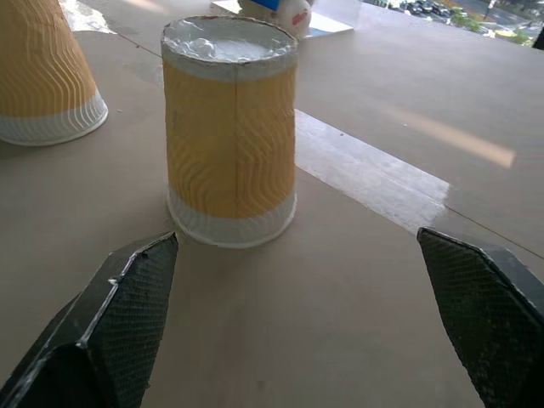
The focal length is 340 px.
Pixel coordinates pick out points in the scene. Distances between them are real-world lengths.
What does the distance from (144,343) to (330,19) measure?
0.420 metres

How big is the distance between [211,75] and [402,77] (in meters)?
0.264

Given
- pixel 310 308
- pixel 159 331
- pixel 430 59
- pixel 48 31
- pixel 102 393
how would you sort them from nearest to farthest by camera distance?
1. pixel 102 393
2. pixel 159 331
3. pixel 310 308
4. pixel 48 31
5. pixel 430 59

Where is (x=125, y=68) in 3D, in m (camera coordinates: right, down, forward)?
(-0.123, -0.122, 0.295)

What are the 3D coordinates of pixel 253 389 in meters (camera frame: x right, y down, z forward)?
(-0.004, 0.061, 0.112)

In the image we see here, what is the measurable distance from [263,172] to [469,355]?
96 millimetres

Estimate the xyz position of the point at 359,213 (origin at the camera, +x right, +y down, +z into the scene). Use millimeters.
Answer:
(51, 4, 182)

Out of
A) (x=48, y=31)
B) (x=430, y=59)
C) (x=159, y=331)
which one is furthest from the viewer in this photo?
(x=430, y=59)

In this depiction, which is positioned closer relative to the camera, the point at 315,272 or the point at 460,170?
the point at 315,272

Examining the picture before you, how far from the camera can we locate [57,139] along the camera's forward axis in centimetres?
20.2

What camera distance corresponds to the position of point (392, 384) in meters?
0.111

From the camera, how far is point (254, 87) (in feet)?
0.403

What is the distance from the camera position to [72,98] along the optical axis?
0.195m

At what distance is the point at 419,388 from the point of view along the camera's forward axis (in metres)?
0.107

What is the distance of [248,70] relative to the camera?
0.120 metres

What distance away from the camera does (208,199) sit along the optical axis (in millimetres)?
151

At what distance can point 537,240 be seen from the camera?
175mm

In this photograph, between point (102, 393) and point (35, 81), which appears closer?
point (102, 393)

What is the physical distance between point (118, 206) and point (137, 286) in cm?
11.1

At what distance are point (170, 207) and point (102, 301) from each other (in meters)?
0.111

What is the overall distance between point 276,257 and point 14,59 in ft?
0.552

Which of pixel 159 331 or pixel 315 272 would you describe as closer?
pixel 159 331

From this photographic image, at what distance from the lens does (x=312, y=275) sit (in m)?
0.149
